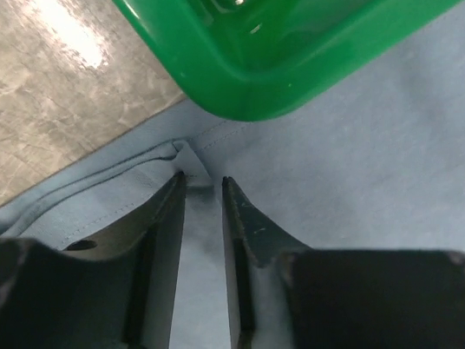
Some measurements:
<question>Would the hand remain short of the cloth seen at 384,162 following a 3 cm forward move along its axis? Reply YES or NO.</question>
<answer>NO</answer>
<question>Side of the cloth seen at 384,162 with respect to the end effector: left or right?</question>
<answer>right</answer>
